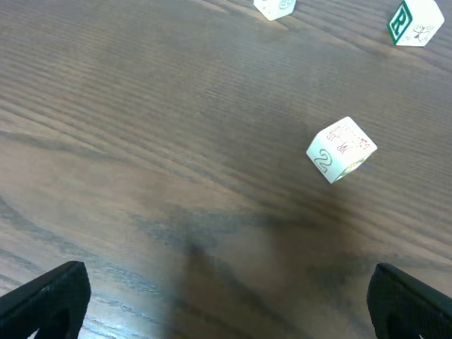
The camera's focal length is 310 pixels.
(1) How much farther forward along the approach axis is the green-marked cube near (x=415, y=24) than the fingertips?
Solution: Around 23.5 centimeters to go.
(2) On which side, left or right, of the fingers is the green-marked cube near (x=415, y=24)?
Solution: The answer is right.
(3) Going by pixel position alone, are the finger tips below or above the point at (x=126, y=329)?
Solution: The finger tips appear above the point at (x=126, y=329) in the image.
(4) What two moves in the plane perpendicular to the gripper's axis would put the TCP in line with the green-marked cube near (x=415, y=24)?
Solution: It's 17.2 centimeters to the right and 7.0 centimeters up in the gripper's frame.
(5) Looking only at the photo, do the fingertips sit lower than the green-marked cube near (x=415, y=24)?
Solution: Yes.
